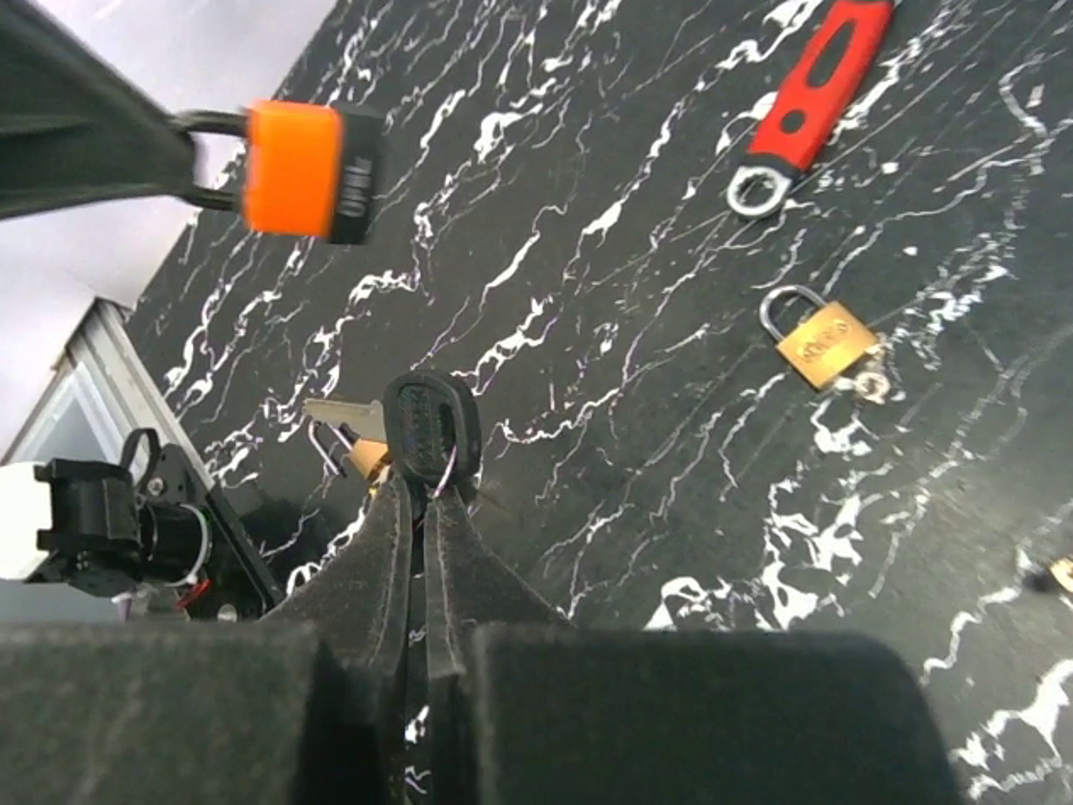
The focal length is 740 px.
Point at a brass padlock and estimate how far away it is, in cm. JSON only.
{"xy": [826, 346], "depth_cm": 36.7}
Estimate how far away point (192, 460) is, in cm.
63.5
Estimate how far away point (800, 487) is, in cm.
36.9
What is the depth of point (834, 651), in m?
0.033
